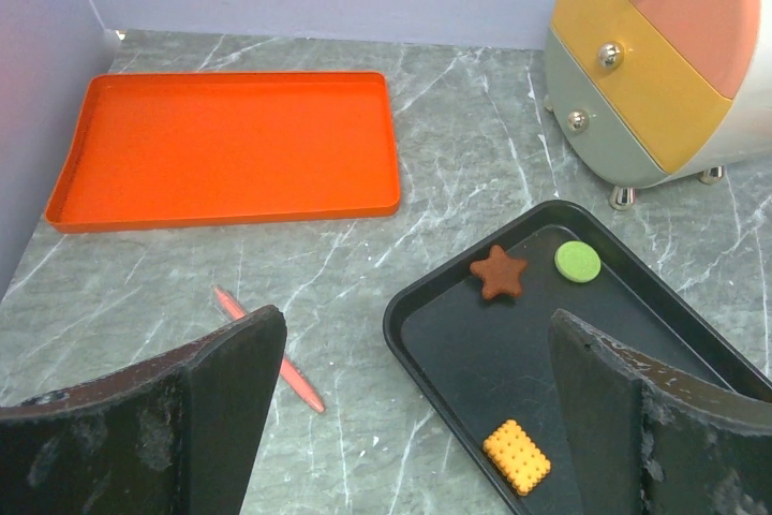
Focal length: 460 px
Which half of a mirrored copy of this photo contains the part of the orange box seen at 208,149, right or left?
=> right
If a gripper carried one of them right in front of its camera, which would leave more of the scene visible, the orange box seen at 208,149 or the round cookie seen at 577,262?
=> the round cookie
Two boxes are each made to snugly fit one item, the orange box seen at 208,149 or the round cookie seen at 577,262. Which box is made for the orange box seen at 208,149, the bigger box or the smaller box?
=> the bigger box
